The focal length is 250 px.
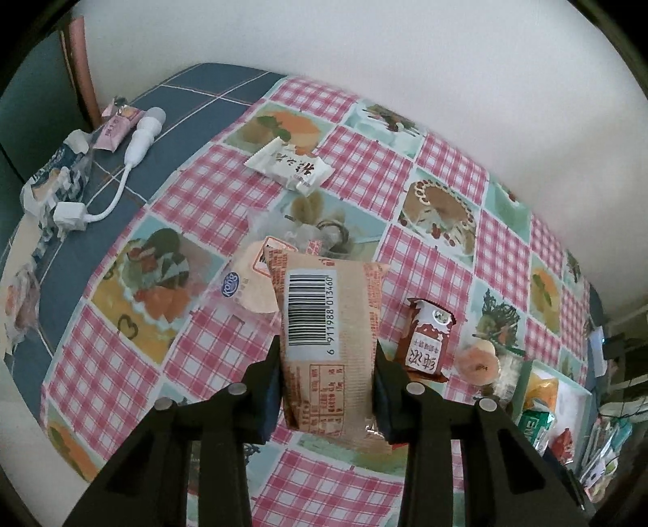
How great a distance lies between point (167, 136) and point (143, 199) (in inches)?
4.78

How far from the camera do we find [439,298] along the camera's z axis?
0.250m

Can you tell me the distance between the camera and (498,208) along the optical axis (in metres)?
0.319

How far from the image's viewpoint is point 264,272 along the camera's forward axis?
178 millimetres

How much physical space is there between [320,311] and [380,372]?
1.36 inches

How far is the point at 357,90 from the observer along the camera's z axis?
0.356m

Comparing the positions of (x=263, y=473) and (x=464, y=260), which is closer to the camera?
(x=263, y=473)

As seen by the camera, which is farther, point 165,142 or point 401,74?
point 401,74

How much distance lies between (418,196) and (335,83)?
28.3 cm

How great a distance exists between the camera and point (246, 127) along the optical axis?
0.292 metres

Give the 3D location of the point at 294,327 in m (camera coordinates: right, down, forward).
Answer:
(-0.011, 0.019, 0.095)

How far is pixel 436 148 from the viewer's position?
322 mm

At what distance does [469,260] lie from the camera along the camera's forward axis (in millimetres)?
276

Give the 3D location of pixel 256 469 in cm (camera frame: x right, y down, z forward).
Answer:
(-5.6, 15.9, 15.8)

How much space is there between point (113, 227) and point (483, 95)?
0.558 meters

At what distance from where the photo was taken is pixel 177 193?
23.6 centimetres

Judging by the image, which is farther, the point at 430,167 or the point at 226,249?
the point at 430,167
